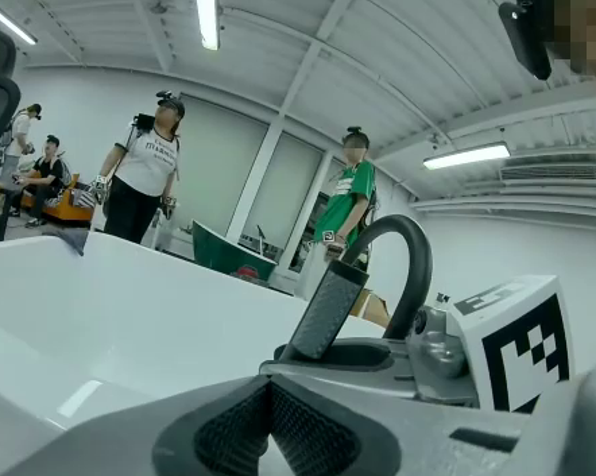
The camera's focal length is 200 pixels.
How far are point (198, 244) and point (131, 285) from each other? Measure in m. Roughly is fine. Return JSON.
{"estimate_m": 1.89}

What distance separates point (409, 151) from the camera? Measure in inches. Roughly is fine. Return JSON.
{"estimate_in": 125}

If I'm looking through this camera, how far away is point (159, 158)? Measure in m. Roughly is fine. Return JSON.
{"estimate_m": 1.25}

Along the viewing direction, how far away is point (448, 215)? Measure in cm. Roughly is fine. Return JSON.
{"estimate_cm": 370}

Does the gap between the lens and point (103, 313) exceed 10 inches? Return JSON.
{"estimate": true}

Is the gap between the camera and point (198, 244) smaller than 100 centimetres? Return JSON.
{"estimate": false}

